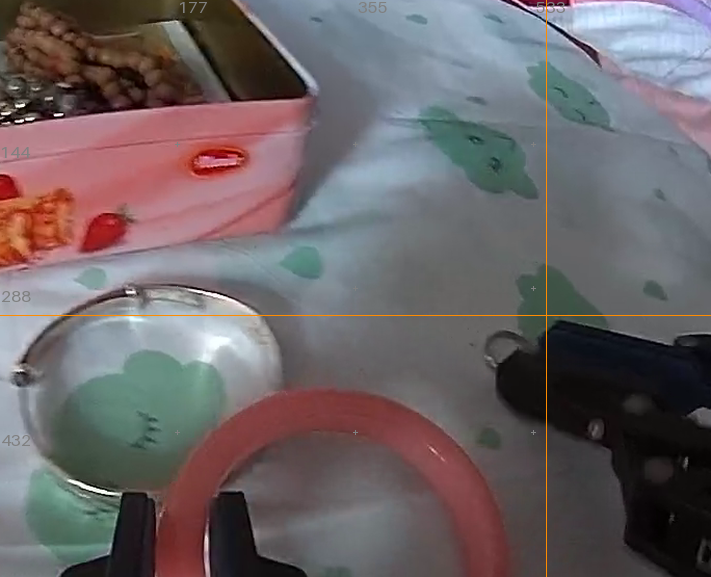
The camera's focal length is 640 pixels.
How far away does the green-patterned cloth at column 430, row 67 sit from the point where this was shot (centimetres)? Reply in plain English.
It's roughly 33.3 centimetres from the lens.
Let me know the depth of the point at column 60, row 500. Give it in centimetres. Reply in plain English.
Looks like 12.4 centimetres.
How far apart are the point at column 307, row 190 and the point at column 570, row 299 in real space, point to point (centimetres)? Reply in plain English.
Looks like 10.3 centimetres.
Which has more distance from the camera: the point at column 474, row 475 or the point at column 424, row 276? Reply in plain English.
The more distant is the point at column 424, row 276.
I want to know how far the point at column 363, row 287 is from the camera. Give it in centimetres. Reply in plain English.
It's roughly 19.9 centimetres from the lens.
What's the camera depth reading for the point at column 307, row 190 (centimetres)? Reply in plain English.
Close to 22.5 centimetres.
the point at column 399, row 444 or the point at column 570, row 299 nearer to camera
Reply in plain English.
the point at column 399, row 444
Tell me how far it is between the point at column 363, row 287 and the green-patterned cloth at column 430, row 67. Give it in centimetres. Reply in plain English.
About 18.4 centimetres.
